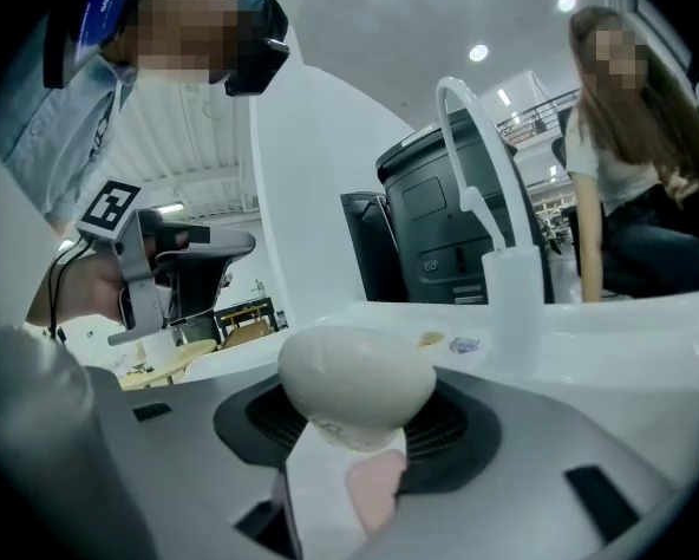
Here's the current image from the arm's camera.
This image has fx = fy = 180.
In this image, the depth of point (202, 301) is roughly 18 centimetres.
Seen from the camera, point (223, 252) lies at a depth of 17 centimetres.
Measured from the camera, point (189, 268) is 16 centimetres away.
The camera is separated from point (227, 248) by 17 centimetres.
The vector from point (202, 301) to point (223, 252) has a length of 7 centimetres.
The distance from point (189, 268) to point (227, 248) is 5 centimetres.
